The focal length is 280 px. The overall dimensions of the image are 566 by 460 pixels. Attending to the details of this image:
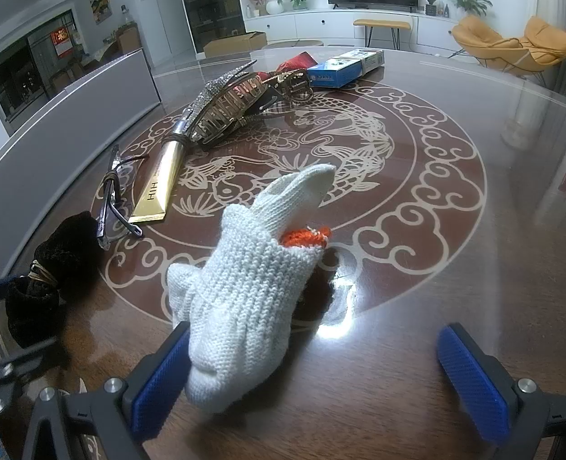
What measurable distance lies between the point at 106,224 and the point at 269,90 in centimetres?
19.0

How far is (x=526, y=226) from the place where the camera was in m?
0.129

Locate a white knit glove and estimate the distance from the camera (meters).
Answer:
[249,287], 0.098 meters

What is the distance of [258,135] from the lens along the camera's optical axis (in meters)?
0.243

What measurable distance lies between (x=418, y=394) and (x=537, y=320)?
0.077m

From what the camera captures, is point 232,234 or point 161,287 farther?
point 161,287

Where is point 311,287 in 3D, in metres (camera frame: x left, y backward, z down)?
(-0.014, -0.135, 0.028)

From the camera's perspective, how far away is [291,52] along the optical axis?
0.449 m

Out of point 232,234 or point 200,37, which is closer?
point 232,234

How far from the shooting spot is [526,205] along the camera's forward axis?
0.139 metres

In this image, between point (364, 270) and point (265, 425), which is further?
point (364, 270)

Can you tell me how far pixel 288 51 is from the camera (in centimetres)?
46.0

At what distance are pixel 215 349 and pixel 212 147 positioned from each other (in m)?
0.199

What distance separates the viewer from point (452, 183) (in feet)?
0.538

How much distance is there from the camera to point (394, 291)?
0.124 m

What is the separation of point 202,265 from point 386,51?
1.559 ft

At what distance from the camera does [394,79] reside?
298 millimetres

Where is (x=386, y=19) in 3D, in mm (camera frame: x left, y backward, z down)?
(-873, -1921, -1994)
